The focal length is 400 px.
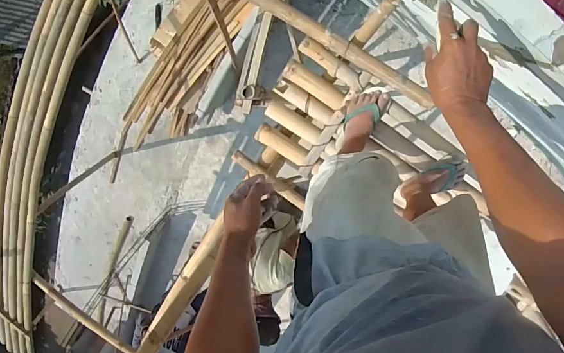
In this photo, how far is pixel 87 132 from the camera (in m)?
3.261

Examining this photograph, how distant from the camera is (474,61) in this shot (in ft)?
1.446

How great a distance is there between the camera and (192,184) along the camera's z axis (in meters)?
3.220

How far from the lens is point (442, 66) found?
0.452m

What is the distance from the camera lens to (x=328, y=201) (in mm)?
715

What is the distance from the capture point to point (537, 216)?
1.036ft

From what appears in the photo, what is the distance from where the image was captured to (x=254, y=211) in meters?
0.636

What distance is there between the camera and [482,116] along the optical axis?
421 millimetres

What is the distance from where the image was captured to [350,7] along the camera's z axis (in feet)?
8.174
